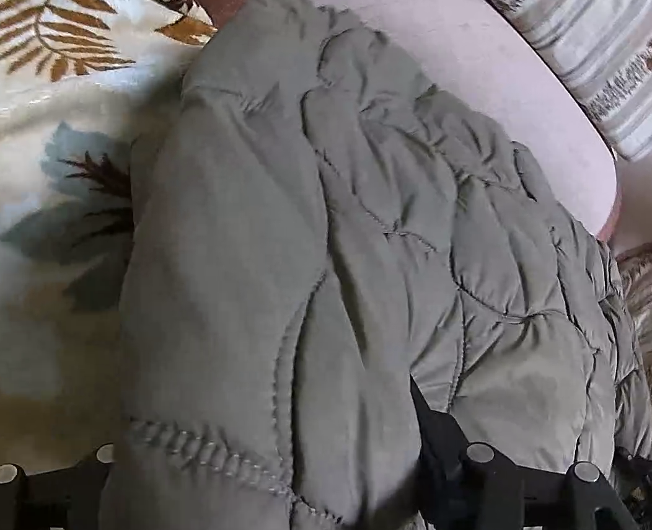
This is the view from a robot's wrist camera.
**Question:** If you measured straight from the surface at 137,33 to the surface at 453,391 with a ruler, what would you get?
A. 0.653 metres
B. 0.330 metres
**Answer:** B

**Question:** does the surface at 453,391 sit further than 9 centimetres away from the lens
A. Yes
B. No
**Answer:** A

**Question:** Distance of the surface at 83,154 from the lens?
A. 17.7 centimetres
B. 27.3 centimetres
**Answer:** A

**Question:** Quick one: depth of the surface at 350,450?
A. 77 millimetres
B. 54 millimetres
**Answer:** A

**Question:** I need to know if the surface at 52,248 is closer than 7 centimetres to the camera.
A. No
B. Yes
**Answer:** A

